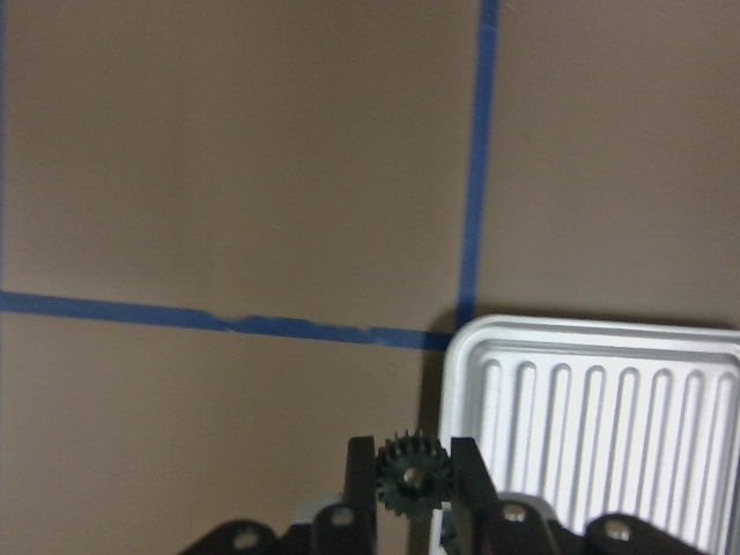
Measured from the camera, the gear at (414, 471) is 138 millimeters away.
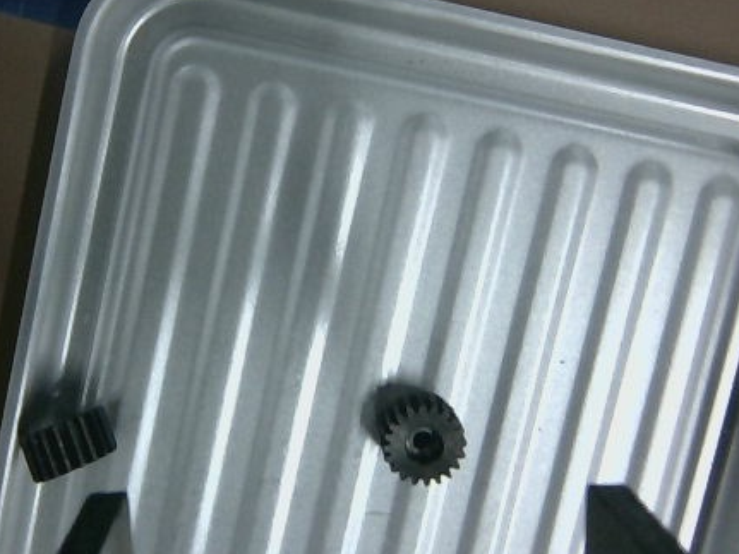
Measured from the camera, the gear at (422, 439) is 209 millimeters away.
